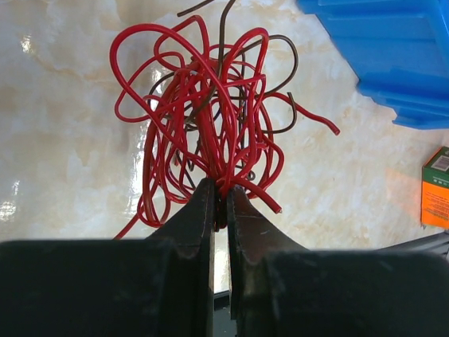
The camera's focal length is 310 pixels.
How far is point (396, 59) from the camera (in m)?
0.27
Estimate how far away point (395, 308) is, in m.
0.03
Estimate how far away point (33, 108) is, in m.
0.18
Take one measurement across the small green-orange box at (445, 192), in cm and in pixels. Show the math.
Actual span ≈ 14.6 cm
Opposite edges: (445, 146), (445, 228)
Apparent span = 228 - 146 = 82 px
